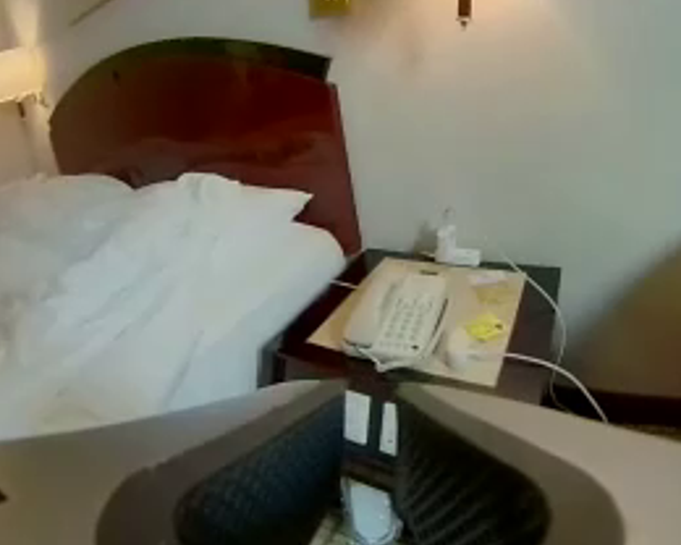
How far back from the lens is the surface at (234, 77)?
Roughly 103.8cm.
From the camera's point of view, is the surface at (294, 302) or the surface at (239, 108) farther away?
The surface at (239, 108).
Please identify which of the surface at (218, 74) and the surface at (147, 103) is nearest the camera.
The surface at (218, 74).
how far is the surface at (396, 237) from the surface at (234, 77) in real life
Roughly 65.8cm.
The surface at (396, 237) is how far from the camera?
Roughly 104.3cm.
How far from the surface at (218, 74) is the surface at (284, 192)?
Roughly 42.4cm.
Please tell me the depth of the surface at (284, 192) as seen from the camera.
Roughly 107.1cm.
